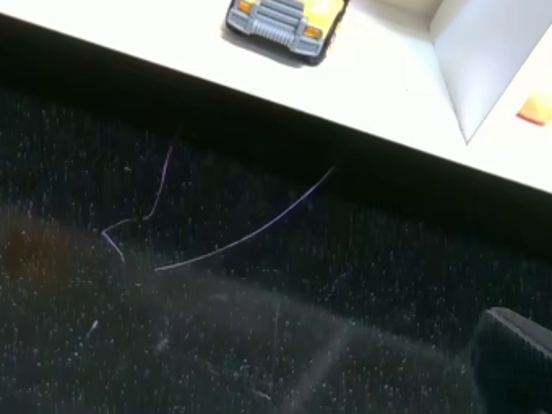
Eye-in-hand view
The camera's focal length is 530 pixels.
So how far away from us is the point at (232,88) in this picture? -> About 29.4 cm
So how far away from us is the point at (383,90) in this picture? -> About 32.9 cm
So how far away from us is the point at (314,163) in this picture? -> About 41.1 cm
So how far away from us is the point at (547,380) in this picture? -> About 8.6 cm
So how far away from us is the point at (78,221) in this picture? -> About 29.0 cm
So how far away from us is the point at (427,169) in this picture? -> About 45.5 cm
